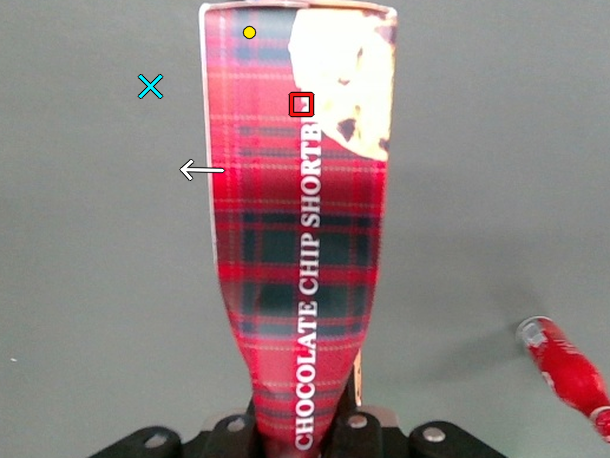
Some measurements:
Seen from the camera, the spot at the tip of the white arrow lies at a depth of 0.526m.
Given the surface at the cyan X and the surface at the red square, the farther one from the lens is the surface at the cyan X.
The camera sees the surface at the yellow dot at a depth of 0.097m.
